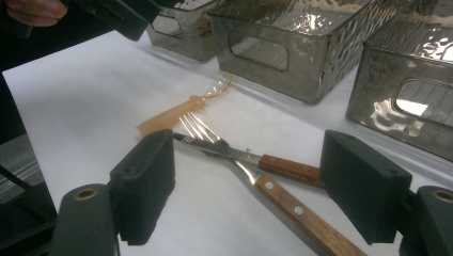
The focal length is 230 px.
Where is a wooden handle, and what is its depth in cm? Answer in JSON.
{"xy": [330, 240], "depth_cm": 14.2}
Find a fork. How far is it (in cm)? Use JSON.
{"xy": [310, 224], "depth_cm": 15.0}
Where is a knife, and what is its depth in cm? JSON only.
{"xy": [296, 171], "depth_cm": 18.3}
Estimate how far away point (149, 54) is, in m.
0.40
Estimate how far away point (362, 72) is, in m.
0.19
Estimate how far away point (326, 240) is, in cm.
14.3
